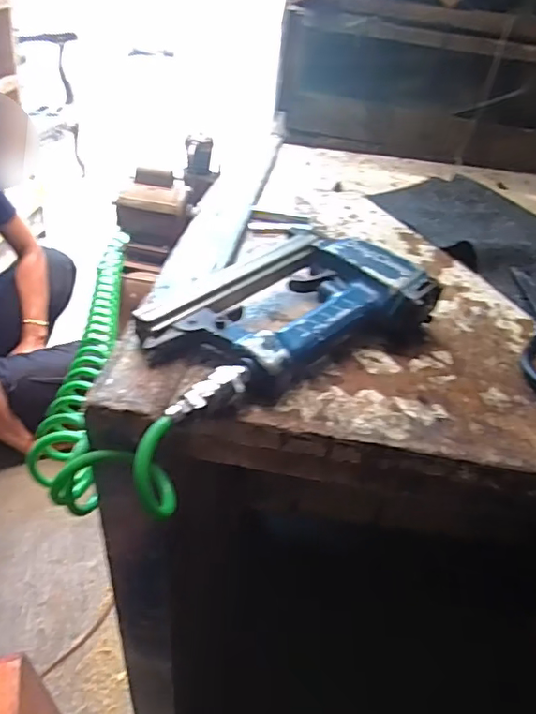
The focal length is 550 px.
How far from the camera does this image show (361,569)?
108.3 centimetres

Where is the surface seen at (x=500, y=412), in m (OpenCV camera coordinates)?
(0.159, 0.038, 0.375)

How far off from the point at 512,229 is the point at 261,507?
67.8 cm

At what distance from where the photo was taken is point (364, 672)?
1.000 metres

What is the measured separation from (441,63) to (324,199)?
0.364m

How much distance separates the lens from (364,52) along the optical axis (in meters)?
0.832

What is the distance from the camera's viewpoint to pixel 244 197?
2.031ft

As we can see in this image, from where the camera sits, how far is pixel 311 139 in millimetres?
901

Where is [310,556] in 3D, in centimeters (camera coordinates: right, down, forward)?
(8.4, 39.0, 107.2)

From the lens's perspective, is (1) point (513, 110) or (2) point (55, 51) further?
(2) point (55, 51)

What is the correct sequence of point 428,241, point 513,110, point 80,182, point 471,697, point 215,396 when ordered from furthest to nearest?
point 80,182 → point 471,697 → point 513,110 → point 428,241 → point 215,396

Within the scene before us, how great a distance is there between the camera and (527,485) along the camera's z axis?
34.0 cm

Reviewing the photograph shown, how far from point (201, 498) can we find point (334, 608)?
34.2 cm

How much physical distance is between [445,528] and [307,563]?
0.913ft

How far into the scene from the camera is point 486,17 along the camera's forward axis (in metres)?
0.770

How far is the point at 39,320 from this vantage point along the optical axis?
125.4 cm

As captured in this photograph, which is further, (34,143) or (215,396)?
(34,143)

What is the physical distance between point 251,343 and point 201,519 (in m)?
0.711

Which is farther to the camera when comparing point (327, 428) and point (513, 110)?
point (513, 110)

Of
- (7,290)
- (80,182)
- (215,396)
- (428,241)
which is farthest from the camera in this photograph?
(80,182)

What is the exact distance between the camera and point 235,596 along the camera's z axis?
994 millimetres

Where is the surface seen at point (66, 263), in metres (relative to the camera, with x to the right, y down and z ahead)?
(-0.493, -0.228, 1.335)

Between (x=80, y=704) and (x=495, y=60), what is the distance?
113.7 cm
